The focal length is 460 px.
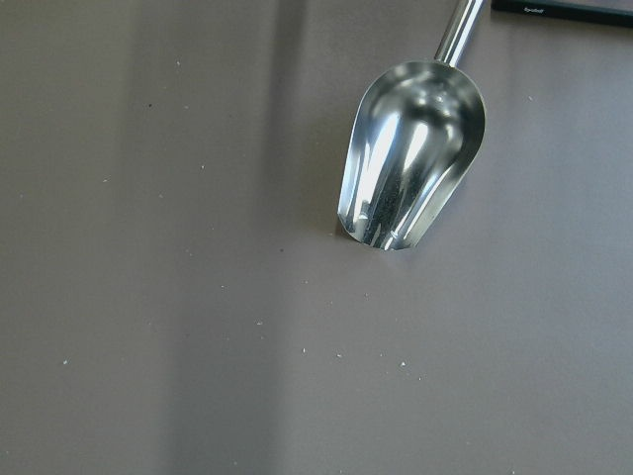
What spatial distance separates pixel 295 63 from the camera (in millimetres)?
390

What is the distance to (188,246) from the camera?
15.03 inches

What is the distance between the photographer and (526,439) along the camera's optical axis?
0.37m

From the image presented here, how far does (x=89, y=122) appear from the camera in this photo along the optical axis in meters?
0.39

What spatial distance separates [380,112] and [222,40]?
0.506 feet

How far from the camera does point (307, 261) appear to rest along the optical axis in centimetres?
37.9

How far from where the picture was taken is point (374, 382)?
37.2cm

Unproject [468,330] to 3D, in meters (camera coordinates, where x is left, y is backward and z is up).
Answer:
(-0.123, -0.373, -0.077)

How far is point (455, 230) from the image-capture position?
37.9cm

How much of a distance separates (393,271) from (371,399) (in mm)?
105

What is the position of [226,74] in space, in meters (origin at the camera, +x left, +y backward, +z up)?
(0.077, -0.390, 0.138)

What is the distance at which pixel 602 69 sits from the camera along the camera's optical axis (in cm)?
38.5

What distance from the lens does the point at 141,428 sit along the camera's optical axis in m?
0.37

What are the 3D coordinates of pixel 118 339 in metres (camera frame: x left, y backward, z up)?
(0.165, -0.378, -0.086)

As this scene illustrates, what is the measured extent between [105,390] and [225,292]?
0.13 metres

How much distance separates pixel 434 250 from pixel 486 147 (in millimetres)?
97

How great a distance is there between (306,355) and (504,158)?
0.23m

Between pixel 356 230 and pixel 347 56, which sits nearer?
pixel 356 230

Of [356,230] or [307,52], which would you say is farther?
[307,52]

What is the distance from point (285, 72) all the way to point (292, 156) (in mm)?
73
